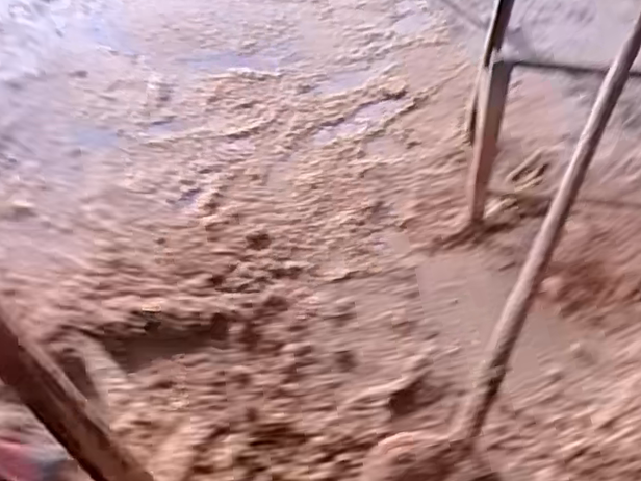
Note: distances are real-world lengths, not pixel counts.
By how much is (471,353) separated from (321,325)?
0.341m

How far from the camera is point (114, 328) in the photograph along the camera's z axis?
1532 millimetres

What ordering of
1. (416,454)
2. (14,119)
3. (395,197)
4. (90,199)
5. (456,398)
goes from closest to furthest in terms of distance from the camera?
(416,454)
(456,398)
(395,197)
(90,199)
(14,119)

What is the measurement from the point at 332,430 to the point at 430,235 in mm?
521

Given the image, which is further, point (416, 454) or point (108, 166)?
point (108, 166)

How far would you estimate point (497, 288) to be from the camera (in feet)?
4.764

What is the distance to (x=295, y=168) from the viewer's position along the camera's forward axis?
176.6 cm

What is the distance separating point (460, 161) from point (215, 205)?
65.4 centimetres

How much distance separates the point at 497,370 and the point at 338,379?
0.465 metres

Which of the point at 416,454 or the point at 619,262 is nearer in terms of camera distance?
the point at 416,454

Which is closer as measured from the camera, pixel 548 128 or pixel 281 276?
pixel 281 276

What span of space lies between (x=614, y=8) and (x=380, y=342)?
1.275 metres

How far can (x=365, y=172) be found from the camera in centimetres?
171.3

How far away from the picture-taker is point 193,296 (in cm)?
155.4

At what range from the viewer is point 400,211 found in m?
1.624

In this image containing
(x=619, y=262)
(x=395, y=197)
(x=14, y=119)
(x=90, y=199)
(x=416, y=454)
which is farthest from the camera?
(x=14, y=119)

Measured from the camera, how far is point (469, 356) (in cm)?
137.3

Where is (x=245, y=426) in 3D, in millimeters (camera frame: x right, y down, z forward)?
(-147, 375, 1357)

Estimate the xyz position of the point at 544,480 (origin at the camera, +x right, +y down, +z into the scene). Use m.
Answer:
(0.430, 0.459, 1.206)

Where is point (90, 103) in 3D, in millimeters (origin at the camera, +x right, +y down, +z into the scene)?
(-697, -423, 2092)

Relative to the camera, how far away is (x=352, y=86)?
76.30 inches

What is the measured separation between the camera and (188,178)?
1.820 m

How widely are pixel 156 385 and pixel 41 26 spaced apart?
1.627 m
